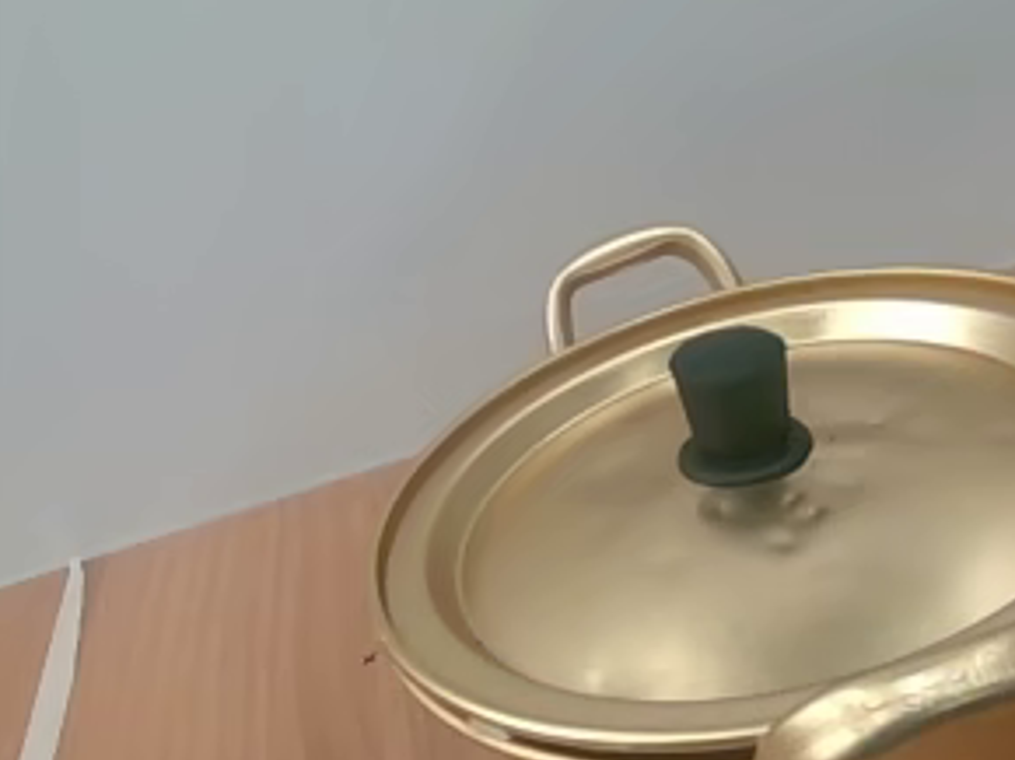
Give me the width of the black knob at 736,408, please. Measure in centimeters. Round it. 2 cm
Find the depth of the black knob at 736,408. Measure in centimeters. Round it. 27 cm
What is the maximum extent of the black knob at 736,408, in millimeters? 32 mm
